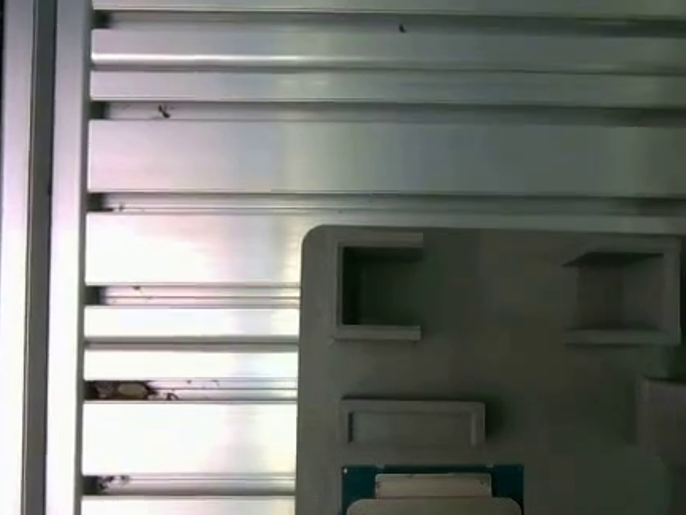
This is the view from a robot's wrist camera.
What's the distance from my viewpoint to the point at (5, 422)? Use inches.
Around 10.4 inches.
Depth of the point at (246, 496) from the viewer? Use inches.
Around 10.1 inches.
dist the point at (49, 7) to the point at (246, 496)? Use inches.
Around 8.9 inches.
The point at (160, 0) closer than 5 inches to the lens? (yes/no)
No.
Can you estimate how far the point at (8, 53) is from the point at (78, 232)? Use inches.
Around 3.2 inches.
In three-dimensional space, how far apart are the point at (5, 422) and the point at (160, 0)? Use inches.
Around 7.5 inches.
